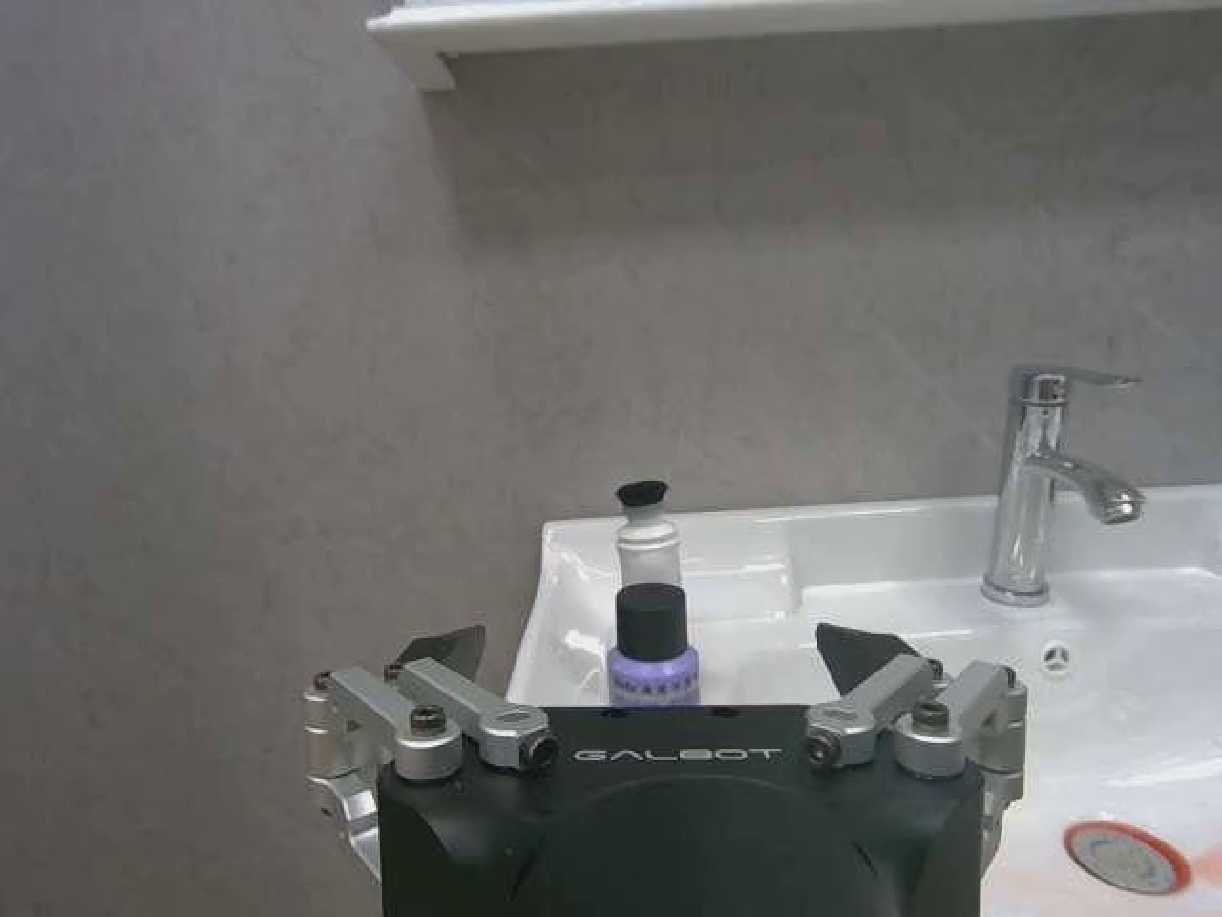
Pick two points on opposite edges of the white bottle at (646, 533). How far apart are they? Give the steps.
Physical size: about 3.6 cm
Edge pixels: (616, 535), (676, 533)
Size in the image = sqrt((676 - 616)^2 + (535 - 533)^2) = 60 px
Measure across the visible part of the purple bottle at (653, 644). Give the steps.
Physical size: about 3.3 cm
Edge pixels: (617, 644), (688, 644)
Size in the image = 688 - 617 = 71 px
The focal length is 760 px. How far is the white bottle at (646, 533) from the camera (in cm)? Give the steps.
Depth = focal length * physical size / size in the image = 760 * 3.6 / 60 = 45.6 cm
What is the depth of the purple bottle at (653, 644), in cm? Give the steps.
Depth = focal length * physical size / size in the image = 760 * 3.3 / 71 = 35.3 cm
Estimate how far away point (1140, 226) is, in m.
0.63
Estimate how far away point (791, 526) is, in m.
0.66
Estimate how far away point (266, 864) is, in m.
0.78
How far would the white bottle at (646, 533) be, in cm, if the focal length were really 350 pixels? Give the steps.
Depth = focal length * physical size / size in the image = 350 * 3.6 / 60 = 21.0 cm
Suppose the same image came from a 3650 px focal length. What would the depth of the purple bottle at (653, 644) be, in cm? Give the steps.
Depth = focal length * physical size / size in the image = 3650 * 3.3 / 71 = 169.6 cm
